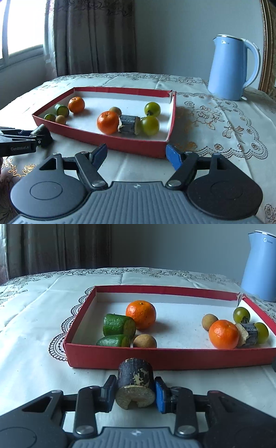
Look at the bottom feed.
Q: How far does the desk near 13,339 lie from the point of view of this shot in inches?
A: The depth is 8.7 in.
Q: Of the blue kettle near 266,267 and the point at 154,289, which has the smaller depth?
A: Looks like the point at 154,289.
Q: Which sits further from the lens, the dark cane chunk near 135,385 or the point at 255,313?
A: The point at 255,313 is the farther one.
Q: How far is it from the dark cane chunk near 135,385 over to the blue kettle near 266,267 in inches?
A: Somewhere around 22.3 in.
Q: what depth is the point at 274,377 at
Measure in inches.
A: The point at 274,377 sits about 6.9 in away.
